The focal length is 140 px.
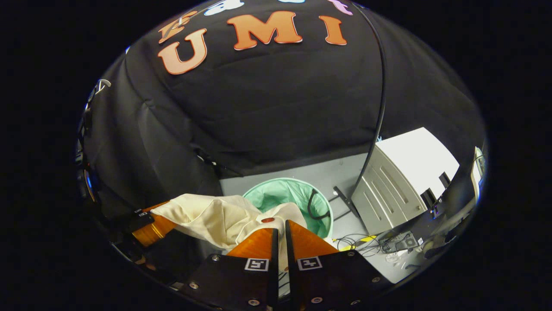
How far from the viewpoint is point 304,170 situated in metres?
1.25

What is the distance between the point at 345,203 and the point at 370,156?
58.3cm

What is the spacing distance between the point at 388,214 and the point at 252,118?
3.533 feet

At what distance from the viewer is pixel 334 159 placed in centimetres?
123.6

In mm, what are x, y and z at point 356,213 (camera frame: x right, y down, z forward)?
(603, 472, 850)

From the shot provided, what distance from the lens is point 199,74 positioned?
0.57 metres

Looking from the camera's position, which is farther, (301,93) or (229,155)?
(229,155)

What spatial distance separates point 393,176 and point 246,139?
3.249ft

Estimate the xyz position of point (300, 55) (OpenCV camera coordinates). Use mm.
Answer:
(140, -692, 589)

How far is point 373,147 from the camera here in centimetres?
49.4

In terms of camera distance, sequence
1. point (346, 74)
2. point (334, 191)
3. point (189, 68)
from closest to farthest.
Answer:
1. point (189, 68)
2. point (346, 74)
3. point (334, 191)

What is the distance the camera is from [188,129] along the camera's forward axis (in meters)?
0.86

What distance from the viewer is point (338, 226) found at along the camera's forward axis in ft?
2.80

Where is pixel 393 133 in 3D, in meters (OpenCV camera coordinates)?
(1.171, -0.287, 1.002)

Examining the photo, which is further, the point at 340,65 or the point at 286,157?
the point at 286,157

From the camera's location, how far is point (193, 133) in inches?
35.83

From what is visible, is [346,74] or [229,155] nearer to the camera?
[346,74]

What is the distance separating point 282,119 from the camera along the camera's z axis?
0.92 metres

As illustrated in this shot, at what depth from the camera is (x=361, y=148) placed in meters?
1.15

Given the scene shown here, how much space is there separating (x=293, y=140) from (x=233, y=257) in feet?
3.41

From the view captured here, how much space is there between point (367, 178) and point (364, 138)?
63.0cm

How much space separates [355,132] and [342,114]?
10.11 inches

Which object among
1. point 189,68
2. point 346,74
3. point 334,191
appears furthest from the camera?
point 334,191
